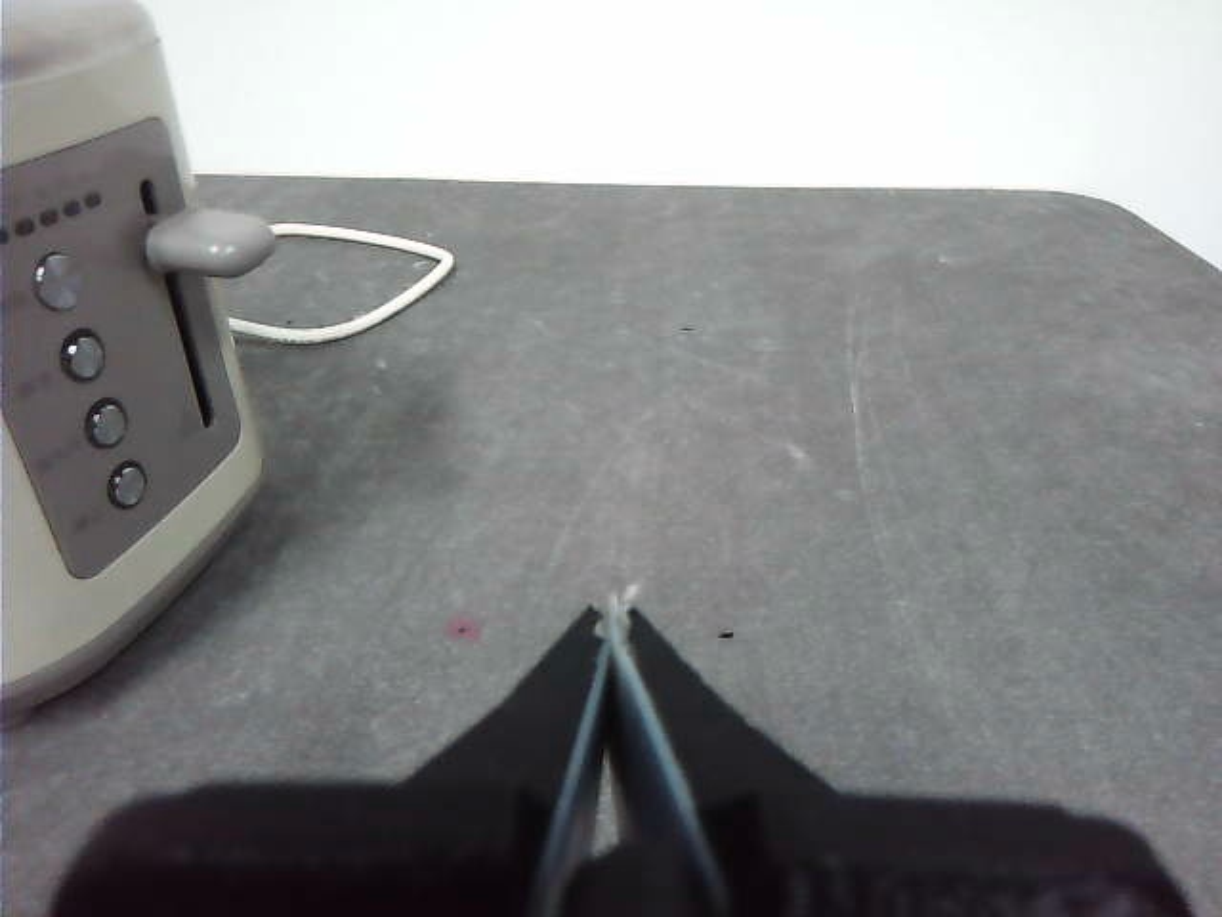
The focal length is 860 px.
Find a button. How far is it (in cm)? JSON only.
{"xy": [83, 354], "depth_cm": 22.4}
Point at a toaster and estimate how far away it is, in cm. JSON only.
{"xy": [134, 457], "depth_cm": 24.7}
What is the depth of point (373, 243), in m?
0.585
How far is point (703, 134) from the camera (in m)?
0.692
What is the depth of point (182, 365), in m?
0.261
